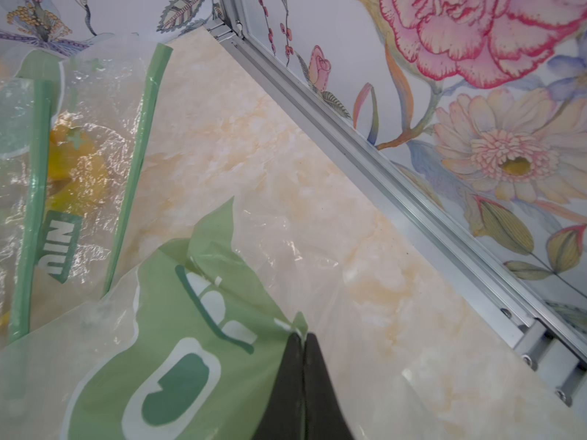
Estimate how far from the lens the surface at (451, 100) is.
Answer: approx. 22.6 cm
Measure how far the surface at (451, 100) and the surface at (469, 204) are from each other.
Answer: approx. 11.2 cm
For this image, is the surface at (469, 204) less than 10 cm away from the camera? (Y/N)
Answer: N
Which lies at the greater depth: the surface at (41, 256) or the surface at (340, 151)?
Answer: the surface at (340, 151)
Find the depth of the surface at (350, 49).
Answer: approx. 30.2 cm
